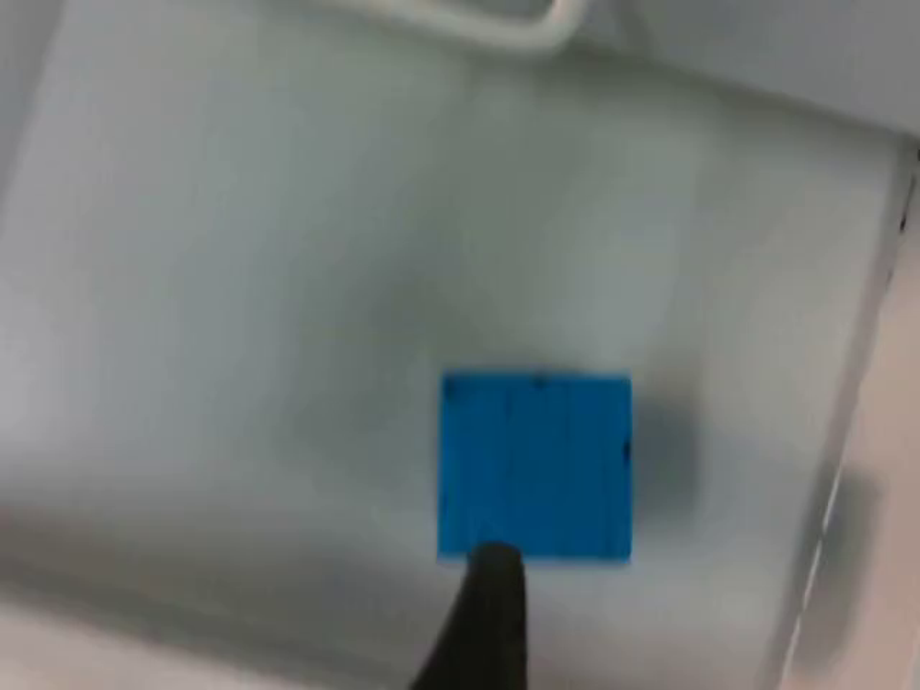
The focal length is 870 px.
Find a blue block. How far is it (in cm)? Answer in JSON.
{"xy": [535, 477], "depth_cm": 22.5}
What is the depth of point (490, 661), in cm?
8.7
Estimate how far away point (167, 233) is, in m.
0.29
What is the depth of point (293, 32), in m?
0.28
